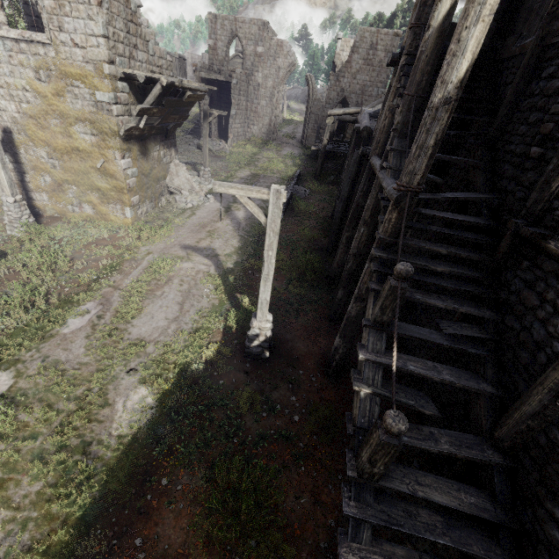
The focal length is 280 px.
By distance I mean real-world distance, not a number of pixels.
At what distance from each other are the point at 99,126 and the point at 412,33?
11.7m

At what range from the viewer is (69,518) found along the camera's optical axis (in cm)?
473

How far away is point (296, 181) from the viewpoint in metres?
21.9

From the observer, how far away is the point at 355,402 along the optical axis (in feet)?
15.4

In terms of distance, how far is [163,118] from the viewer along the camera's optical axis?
13476 millimetres

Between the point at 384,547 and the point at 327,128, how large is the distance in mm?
23537

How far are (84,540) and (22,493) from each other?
56.8 inches

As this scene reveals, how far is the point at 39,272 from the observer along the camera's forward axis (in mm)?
10233

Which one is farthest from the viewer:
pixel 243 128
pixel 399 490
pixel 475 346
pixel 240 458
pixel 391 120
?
pixel 243 128

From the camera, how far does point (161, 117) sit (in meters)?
13.4

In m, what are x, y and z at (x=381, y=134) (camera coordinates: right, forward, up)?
(3.14, 8.64, 4.46)

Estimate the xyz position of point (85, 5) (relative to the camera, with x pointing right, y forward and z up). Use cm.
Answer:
(-669, 972, 945)

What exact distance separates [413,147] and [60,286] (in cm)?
1166

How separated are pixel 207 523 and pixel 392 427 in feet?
12.4

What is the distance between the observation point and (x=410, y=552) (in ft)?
12.6

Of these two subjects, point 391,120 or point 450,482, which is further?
point 391,120

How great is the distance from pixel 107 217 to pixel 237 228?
248 inches

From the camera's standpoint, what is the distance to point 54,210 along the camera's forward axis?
13.8 metres

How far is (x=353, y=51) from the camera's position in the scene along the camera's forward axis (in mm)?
28137

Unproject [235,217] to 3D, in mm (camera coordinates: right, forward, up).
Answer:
(-2486, 15777, 3477)

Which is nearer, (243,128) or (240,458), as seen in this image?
(240,458)

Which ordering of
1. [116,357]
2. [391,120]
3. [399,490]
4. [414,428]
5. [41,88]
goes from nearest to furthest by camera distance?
1. [399,490]
2. [414,428]
3. [116,357]
4. [391,120]
5. [41,88]

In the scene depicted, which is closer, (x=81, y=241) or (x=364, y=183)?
(x=364, y=183)
